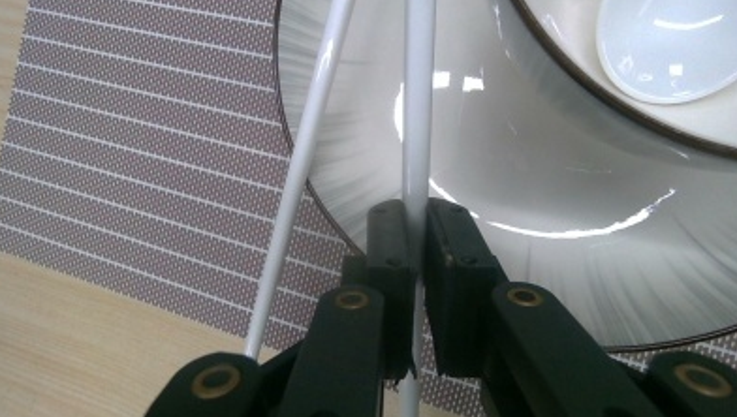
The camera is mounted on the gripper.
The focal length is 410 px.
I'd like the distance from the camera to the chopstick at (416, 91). 0.086 m
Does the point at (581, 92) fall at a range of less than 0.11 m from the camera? yes
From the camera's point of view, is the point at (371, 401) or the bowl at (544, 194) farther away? the bowl at (544, 194)
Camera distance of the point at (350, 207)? 0.132 m
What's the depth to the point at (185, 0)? 0.172 m
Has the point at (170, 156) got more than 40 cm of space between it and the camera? no
